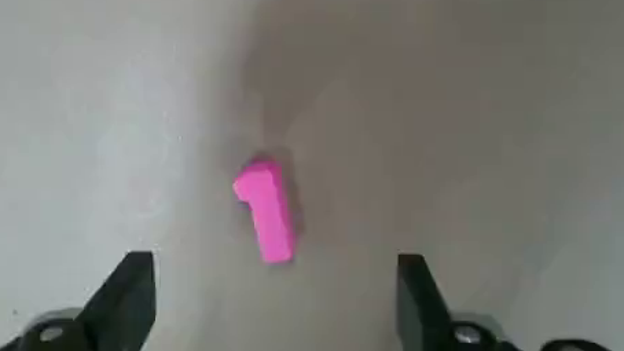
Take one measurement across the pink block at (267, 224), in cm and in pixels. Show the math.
Physical size ≈ 3.9 cm
Edges: (254, 163), (275, 261)
Size in pixels = √((275 - 254)² + (261 - 163)²) = 100 px
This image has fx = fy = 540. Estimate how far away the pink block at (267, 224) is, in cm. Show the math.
Distance = focal length · physical size / size in pixels = 540 · 3.9 / 100 = 21.1 cm
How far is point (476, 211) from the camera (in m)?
0.207
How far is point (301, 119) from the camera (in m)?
0.205
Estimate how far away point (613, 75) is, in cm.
19.3
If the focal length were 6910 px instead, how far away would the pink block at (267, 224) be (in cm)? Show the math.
Distance = focal length · physical size / size in pixels = 6910 · 3.9 / 100 = 269.5 cm
